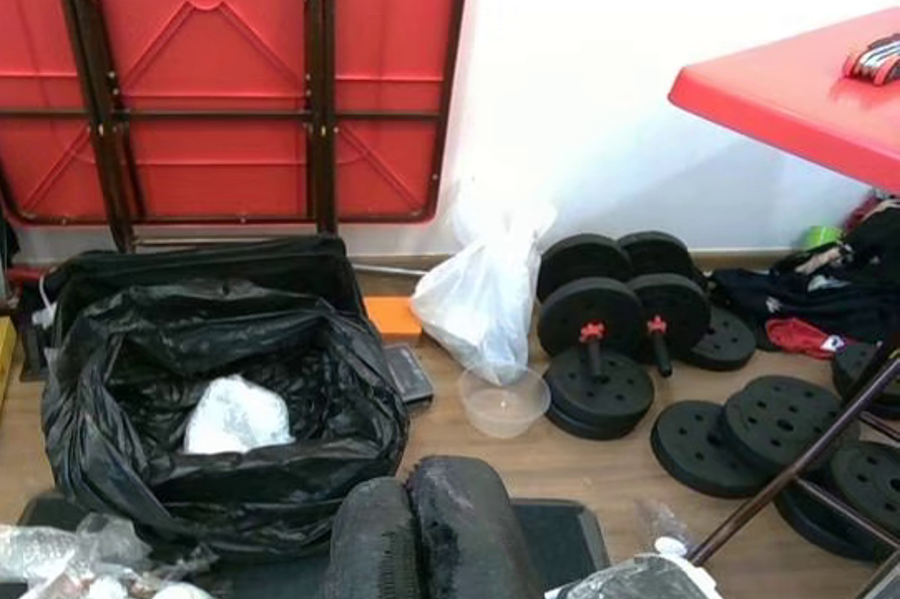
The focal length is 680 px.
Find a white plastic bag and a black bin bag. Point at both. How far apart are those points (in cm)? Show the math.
White plastic bag: at (474, 302), depth ≈ 131.0 cm
Black bin bag: at (141, 352), depth ≈ 103.1 cm
Difference in the image plane ≈ 55.9 cm
Depth difference = 131.0 − 103.1 = 27.9 cm
Total distance = √(difference in the image plane² + depth difference²) = √(55.9² + 27.9²) = 62.5 cm
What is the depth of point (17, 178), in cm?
123.2
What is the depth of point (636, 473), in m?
1.191
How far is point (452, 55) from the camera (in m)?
1.160
